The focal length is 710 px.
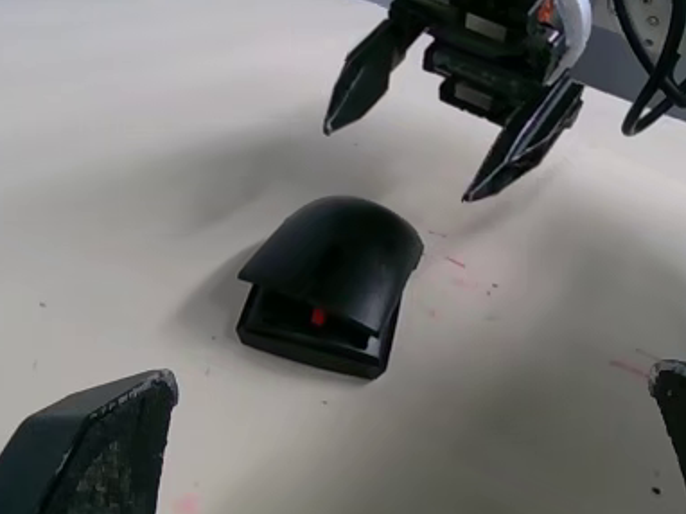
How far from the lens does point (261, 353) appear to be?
26.0cm

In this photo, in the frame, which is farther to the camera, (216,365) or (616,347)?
(616,347)

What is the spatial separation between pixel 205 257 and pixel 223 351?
0.211ft

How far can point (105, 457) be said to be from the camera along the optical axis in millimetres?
75

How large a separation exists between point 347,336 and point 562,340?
111 millimetres

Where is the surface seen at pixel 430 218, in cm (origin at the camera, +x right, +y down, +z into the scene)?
(4.9, -2.1, 38.9)

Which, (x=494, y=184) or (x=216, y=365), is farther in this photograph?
(x=494, y=184)

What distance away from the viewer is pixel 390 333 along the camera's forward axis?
27.3 cm

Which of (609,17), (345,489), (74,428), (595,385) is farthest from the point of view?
(609,17)

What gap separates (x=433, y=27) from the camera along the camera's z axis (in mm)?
349

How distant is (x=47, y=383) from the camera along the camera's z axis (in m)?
0.223

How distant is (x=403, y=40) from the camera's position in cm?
36.2

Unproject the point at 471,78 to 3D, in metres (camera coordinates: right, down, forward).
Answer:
(0.063, -0.085, 0.345)

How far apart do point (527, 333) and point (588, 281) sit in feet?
0.257

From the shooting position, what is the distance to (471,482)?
0.732 ft

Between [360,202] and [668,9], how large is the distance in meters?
0.176

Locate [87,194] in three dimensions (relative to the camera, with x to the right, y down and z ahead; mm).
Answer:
(-119, -29, 335)

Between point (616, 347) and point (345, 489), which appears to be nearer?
point (345, 489)

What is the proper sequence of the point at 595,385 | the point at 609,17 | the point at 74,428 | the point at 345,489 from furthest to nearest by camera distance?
the point at 609,17 → the point at 595,385 → the point at 345,489 → the point at 74,428

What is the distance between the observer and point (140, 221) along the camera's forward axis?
0.323 metres

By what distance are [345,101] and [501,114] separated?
0.077m

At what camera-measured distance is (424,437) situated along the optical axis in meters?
0.238

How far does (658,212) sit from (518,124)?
215mm
